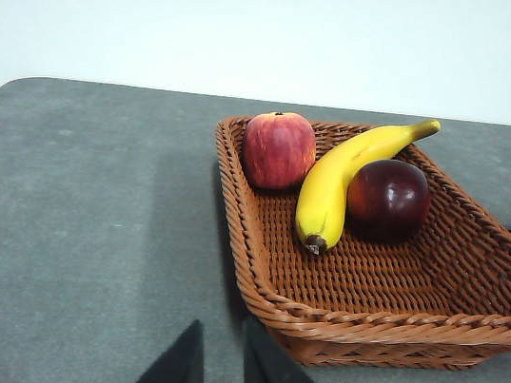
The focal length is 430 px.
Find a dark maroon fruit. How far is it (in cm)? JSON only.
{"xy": [388, 197], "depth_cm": 33.4}
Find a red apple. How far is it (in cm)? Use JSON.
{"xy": [279, 148], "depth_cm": 37.8}
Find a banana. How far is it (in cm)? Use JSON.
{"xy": [345, 175], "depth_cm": 37.2}
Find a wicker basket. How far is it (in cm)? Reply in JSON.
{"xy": [369, 286], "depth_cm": 31.5}
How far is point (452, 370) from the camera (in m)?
0.269
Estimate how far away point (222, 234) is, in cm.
36.5
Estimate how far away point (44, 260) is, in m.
0.313
